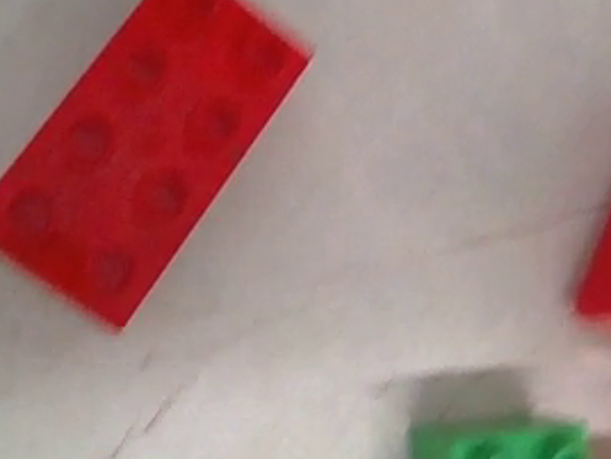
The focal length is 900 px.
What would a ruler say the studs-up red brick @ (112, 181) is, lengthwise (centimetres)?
6.1 cm
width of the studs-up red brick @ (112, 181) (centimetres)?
3.1 cm
